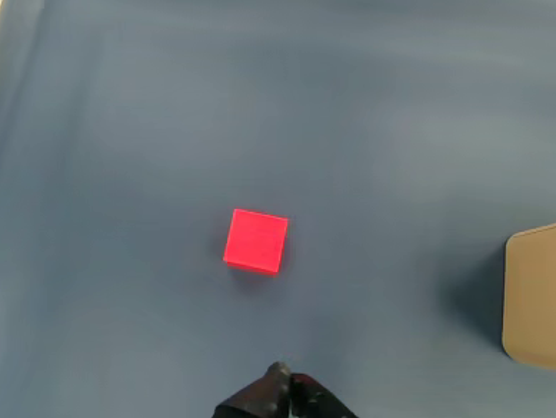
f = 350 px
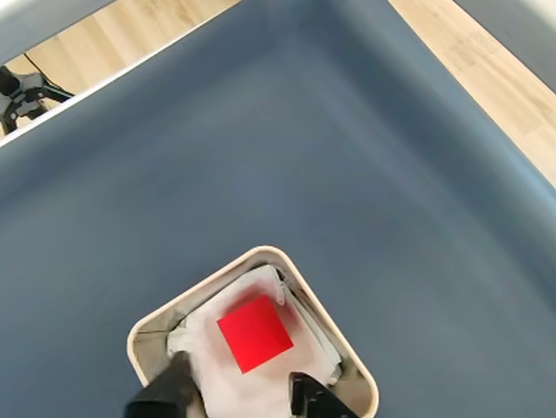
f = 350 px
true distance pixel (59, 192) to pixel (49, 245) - 3.3 cm
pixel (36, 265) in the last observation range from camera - 18.7 cm
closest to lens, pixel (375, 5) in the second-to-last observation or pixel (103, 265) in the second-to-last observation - Pixel (103, 265) in the second-to-last observation
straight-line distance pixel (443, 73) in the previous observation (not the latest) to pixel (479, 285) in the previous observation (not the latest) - 12.1 cm
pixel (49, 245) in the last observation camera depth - 19.0 cm
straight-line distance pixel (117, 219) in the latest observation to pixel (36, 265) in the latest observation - 5.6 cm
